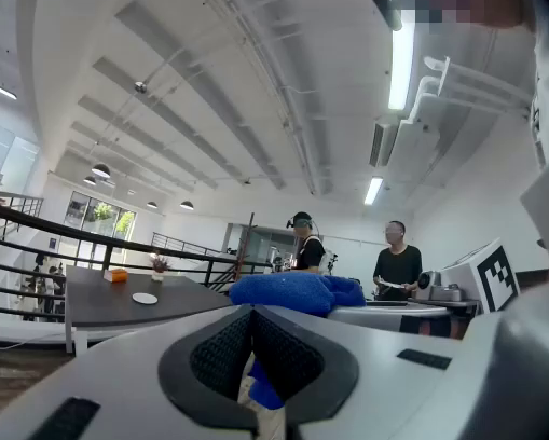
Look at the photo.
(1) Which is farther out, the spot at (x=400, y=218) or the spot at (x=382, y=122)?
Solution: The spot at (x=400, y=218) sits farther back.
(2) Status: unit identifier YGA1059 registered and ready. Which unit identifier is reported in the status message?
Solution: YGA1059
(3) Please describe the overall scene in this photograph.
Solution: The photograph shows a bright, white-walled indoor space with a high ceiling, strip lights, hanging lamps and dark railings. Two people stand in the background near a work area, and a blue fabric item lies on a pale surface beyond a dark gripper. To the left is a table holding an orange object, a white round item and a vase of flowers.
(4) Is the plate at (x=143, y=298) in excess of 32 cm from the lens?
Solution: Yes
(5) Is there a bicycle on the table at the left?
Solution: No, there is not.
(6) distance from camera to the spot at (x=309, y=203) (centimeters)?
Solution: It's about 517 cm away.
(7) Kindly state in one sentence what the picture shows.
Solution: The picture shows a wide-angle view past a dark gripper into a white room where two people stand behind a blue, towel-like item.
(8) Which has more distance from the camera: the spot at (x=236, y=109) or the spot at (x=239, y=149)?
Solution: Farther: the spot at (x=239, y=149)
